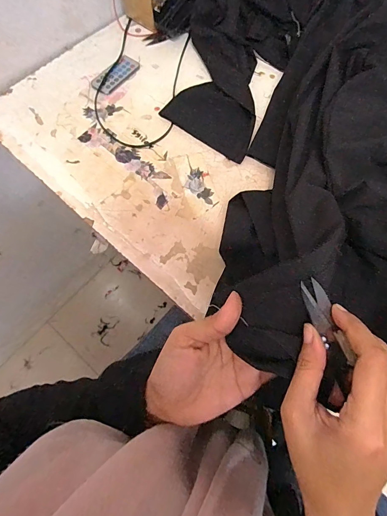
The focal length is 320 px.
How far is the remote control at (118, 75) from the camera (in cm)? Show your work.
Edge pixels: (96, 90), (133, 59)
Real size parallel to the image plane: about 8.2 cm
Size in pixels = sqrt((133 - 96)^2 + (90 - 59)^2) = 48 px
Depth = focal length * real size / size in pixels = 320 * 8.2 / 48 = 54.7 cm
